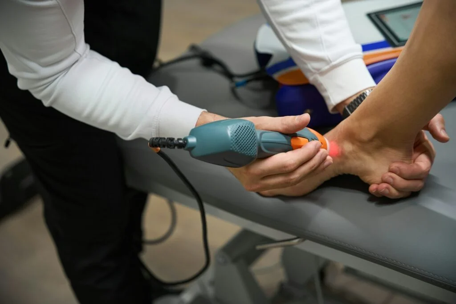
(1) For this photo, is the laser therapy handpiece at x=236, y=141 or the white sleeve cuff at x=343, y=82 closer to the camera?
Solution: the laser therapy handpiece
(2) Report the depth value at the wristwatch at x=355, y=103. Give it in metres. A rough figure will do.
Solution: 1.21m
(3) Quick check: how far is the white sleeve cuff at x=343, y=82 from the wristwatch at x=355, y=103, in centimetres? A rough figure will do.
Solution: 4cm
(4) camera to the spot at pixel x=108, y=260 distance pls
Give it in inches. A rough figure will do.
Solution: 56in
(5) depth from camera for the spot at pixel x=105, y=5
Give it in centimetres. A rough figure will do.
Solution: 132cm
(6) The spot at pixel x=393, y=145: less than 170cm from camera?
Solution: yep
